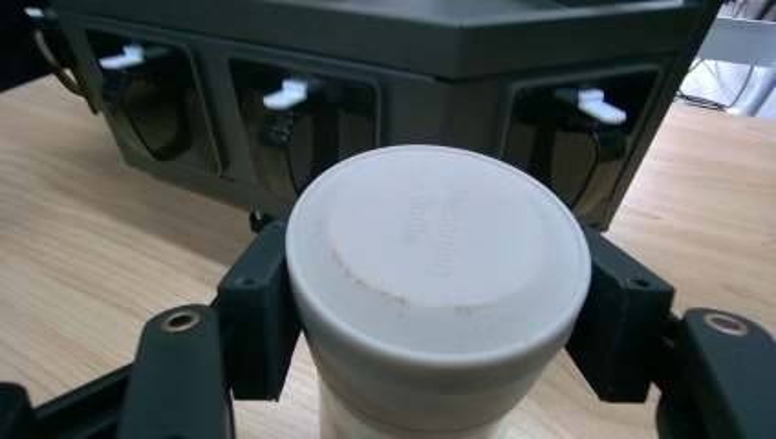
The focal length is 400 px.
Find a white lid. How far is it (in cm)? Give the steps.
Pixel: (438, 247)
Edges: (288, 255), (588, 255)
Span in the image = 588 - 288 = 300 px
True span ~ 5.6 cm
Distance = focal length * true span / span in the image = 400 * 5.6 / 300 = 7.5 cm
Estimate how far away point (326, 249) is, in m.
0.073
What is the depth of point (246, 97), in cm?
18.6
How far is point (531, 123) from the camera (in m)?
0.169
